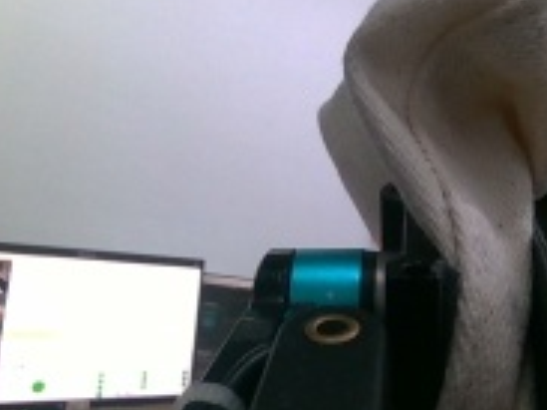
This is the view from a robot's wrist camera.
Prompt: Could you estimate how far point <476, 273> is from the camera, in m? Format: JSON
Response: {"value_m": 0.087}

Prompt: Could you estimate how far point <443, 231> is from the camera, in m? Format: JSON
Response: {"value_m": 0.089}

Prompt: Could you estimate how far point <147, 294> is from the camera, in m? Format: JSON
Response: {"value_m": 1.708}

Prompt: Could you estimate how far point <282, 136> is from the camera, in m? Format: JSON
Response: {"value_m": 3.238}

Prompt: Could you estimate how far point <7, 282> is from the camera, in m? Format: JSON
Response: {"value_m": 1.575}

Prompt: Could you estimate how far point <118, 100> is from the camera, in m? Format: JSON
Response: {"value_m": 3.010}

